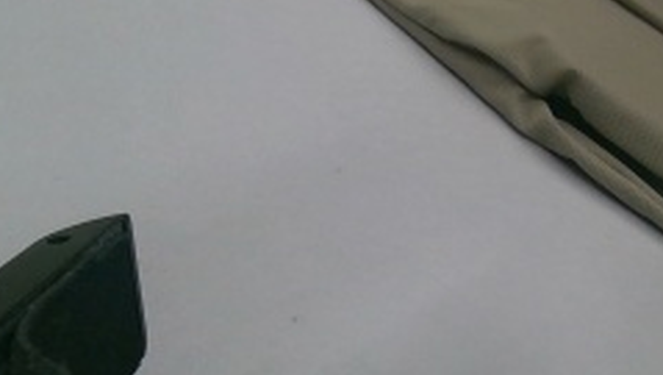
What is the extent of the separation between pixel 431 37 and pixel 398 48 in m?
0.017

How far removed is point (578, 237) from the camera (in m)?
0.176

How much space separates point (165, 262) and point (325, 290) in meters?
0.039

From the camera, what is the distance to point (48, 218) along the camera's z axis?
0.486ft

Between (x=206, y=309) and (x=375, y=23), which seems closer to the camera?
(x=206, y=309)

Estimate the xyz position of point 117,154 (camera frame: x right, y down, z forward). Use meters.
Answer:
(-0.057, -0.009, 0.167)

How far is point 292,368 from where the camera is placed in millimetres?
131

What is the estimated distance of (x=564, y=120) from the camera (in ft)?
0.720

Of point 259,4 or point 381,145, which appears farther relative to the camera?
point 259,4

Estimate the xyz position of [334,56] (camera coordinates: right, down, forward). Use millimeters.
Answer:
(2, -46, 219)

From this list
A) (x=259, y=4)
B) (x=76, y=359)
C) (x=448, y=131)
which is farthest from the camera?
(x=259, y=4)

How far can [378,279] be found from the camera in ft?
0.498

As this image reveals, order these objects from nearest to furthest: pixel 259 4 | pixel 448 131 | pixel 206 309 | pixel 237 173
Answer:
pixel 206 309
pixel 237 173
pixel 448 131
pixel 259 4

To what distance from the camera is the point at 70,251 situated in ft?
0.250

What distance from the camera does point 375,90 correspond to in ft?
0.687

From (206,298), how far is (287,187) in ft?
0.139

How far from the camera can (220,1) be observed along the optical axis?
0.233 meters

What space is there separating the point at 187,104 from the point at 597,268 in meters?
0.131

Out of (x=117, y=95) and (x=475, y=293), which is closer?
(x=475, y=293)

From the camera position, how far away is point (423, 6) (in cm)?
25.2

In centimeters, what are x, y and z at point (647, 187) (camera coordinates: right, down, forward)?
(10.7, 0.0, 19.7)

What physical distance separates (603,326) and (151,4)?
7.23 inches

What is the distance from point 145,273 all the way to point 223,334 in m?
0.024
